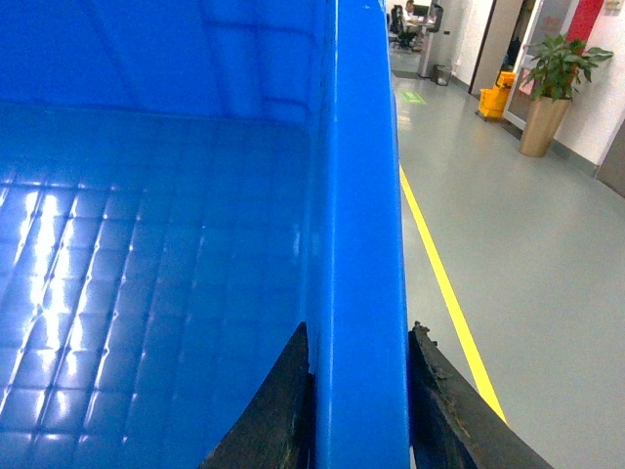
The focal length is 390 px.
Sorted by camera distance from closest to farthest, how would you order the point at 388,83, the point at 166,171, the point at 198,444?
the point at 388,83, the point at 198,444, the point at 166,171

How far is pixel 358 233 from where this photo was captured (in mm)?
82

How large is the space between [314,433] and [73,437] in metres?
0.192

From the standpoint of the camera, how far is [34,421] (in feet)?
0.679

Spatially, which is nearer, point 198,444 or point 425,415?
point 425,415

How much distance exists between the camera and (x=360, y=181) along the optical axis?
0.288ft

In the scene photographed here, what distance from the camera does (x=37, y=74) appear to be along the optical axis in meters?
0.282

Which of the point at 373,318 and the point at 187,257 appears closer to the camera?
the point at 373,318

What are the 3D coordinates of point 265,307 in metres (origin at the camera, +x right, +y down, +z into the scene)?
(-0.032, 0.038, 0.230)

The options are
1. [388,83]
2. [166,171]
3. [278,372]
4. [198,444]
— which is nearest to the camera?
[278,372]

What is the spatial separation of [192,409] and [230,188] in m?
0.136

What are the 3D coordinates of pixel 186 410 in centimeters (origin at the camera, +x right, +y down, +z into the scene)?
(-6.9, 8.8, 20.2)

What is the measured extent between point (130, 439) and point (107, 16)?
0.819 ft

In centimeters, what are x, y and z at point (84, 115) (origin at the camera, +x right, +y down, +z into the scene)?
(-16.9, -9.1, 27.8)

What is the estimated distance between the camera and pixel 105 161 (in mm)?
263

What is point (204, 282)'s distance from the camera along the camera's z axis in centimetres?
23.4

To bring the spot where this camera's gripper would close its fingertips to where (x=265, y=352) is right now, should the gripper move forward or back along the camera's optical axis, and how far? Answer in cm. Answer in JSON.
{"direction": "forward", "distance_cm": 11.7}

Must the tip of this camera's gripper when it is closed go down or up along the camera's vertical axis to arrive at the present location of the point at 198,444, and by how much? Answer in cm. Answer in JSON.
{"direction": "down", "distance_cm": 7.9}

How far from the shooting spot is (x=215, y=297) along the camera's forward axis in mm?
230

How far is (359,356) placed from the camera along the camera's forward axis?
72 millimetres

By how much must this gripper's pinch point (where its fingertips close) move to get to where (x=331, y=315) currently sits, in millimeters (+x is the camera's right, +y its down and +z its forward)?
(-7, -9, -26)

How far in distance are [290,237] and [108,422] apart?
13.9 centimetres

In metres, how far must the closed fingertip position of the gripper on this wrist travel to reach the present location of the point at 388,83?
0.065

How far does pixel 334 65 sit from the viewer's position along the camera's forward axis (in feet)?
0.355

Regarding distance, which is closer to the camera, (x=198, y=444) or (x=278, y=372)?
(x=278, y=372)

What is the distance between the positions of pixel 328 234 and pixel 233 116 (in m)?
0.224
